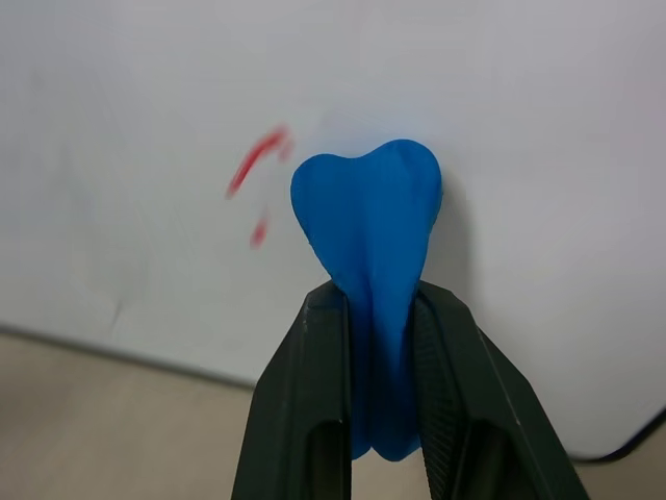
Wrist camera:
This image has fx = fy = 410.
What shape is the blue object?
It is pinched in the middle and flares into two rounded lobes at the top, a bit like a bone.

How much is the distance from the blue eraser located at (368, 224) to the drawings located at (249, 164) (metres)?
0.037 metres.

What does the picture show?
A dark gripper pinches a soft-looking blue object over a white surface with a few red marks on it.

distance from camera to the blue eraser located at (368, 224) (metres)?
0.088 metres.

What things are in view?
Gripper jaws, blue object, white surface, red marks, black cord

